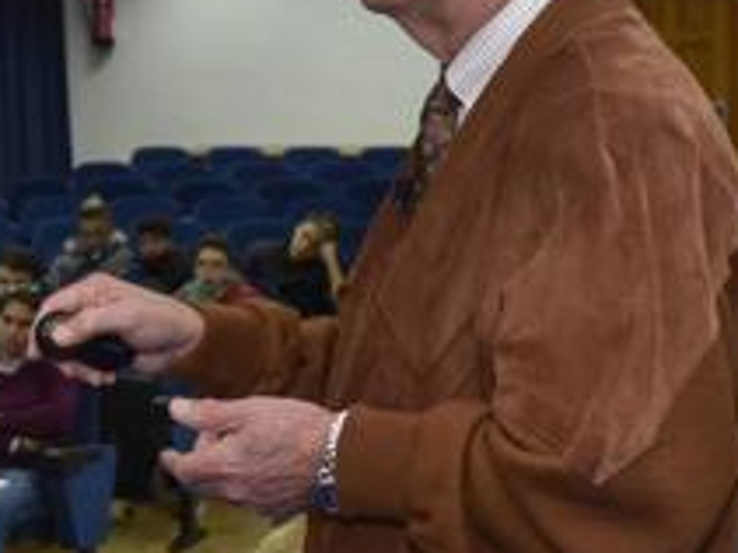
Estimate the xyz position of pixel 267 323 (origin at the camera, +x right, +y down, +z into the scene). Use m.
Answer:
(-0.08, 0.04, 1.60)

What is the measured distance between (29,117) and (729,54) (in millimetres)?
5406

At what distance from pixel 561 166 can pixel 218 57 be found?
1638 cm

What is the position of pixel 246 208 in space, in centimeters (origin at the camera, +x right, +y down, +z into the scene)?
(-70, -39, 1226)

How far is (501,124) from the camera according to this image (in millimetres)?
1339

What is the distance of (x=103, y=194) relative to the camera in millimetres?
13706

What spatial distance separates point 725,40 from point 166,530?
358 inches

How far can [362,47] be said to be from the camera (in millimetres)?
17072

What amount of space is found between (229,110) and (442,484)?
53.9 ft

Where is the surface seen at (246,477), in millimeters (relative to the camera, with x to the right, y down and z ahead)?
(-73, 120, 1275)

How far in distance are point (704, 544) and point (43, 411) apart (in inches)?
236

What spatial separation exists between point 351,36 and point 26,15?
261 cm

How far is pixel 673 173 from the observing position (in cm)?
128

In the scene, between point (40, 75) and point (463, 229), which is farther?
point (40, 75)

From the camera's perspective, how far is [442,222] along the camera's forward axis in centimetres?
135

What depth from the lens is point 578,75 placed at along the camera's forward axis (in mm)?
1316

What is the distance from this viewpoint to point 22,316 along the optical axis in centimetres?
714

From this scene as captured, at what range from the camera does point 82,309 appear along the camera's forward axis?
1.49m

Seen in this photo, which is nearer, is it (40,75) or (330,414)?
(330,414)

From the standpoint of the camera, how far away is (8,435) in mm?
7089
